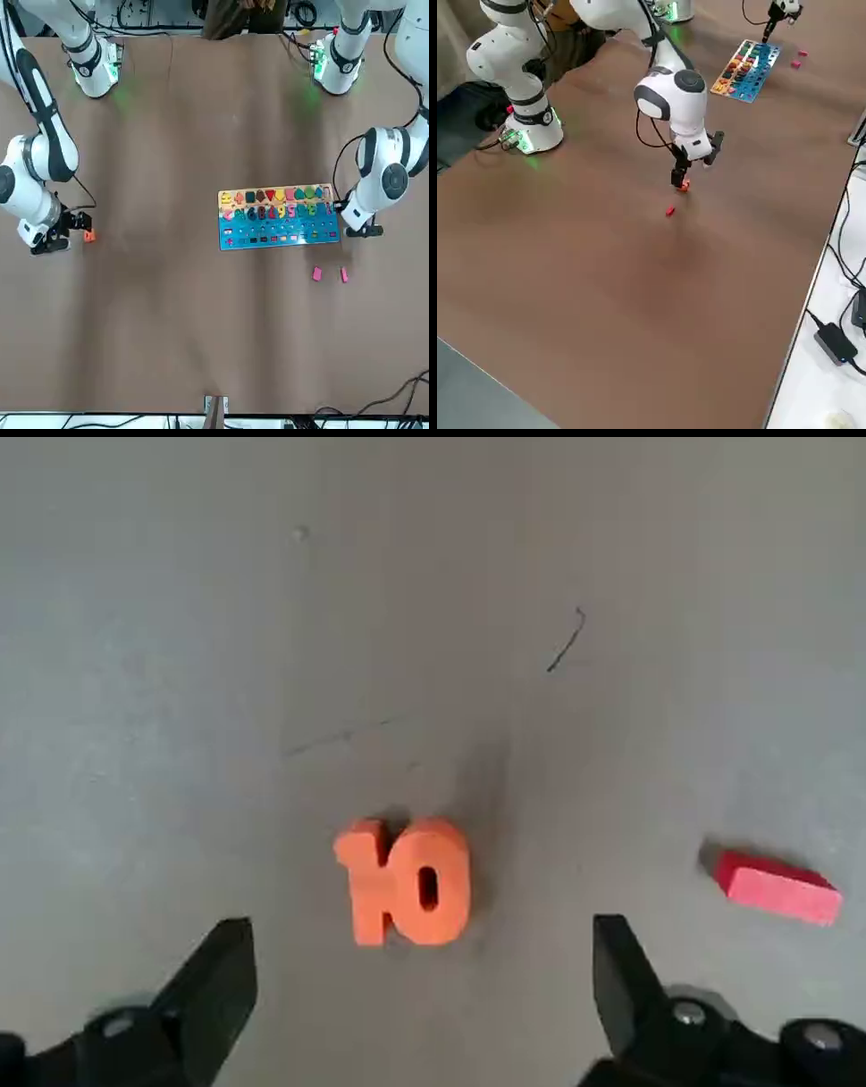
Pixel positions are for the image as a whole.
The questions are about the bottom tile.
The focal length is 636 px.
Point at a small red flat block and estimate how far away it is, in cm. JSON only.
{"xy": [778, 889], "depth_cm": 18.3}
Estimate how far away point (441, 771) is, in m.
0.196
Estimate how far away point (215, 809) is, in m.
0.205
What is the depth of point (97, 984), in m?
0.219
